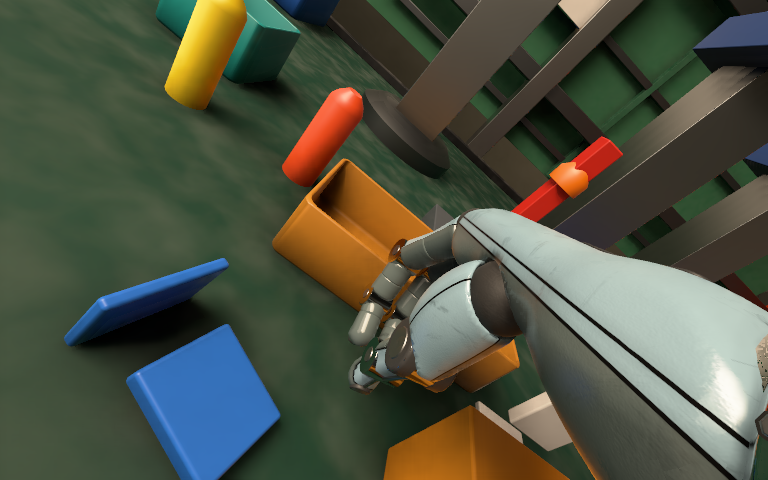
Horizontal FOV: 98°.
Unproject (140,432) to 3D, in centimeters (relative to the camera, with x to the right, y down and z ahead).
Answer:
(-10.1, 8.0, 13.9)

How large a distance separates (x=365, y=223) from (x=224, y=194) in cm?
13.9

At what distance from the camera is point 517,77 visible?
5.360 ft

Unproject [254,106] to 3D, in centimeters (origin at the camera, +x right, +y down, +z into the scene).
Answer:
(-15.1, -15.5, 38.9)

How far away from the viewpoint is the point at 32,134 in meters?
0.192

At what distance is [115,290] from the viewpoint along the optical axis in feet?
0.549

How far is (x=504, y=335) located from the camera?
10.5 centimetres

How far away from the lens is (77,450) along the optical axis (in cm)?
12.4

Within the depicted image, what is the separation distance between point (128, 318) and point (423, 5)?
1840 millimetres

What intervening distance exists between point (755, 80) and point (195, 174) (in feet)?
2.392

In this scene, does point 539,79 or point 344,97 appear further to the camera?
point 539,79

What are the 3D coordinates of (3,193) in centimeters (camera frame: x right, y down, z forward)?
(-18.5, -2.3, 16.3)

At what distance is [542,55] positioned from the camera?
1.574m

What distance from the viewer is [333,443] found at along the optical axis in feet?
0.620

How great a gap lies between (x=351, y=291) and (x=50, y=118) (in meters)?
0.221

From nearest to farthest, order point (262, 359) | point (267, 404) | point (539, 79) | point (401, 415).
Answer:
point (267, 404)
point (262, 359)
point (401, 415)
point (539, 79)

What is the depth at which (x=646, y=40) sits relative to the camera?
4.859 ft

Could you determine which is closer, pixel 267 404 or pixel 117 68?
pixel 267 404

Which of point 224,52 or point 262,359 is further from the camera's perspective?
point 224,52

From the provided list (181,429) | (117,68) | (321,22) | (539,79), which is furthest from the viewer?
(539,79)

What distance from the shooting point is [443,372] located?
12.2cm

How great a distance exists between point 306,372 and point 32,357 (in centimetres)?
12.3
